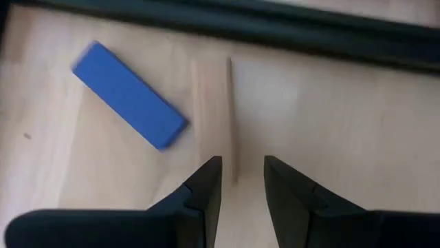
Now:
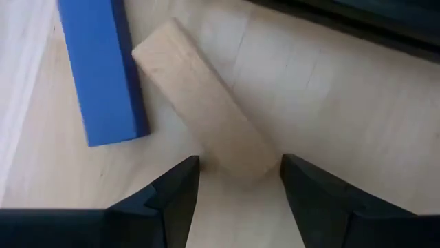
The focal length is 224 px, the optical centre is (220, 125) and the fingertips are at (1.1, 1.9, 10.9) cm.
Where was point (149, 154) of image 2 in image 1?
[170, 164]
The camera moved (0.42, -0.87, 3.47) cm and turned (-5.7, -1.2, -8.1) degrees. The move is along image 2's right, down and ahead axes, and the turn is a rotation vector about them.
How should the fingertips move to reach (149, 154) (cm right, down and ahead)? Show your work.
In image 1: (170, 164)
Lens distortion: small
With the camera's turn undone = (170, 164) rotated by (5.7, 1.2, 8.1) degrees = (172, 134)
Shift in x = 172 - 149 = 23 px
Pixels from centre = 172 - 220 = -48 px
Depth = (focal length * move right - pixels from centre * move ahead) / shift = (224 * 0.42 - (-48) * 3.47) / 23 = (94.08 - (-166.56)) / 23 = 260.64 / 23 = 11.3 cm
Right of the camera = (x - centre x) * depth / focal length = (149 - 220) * 11.3 / 224 = -3.6 cm
Down from the camera = (y - centre y) * depth / focal length = (154 - 125) * 11.3 / 224 = 1.5 cm
From the fingertips = (right, down, depth) - fingertips = (-3.6, 1.5, 11.3) - (1.1, 1.9, 10.9) = (-4.7, -0.4, 0.4) cm
Between the fingers? maybe
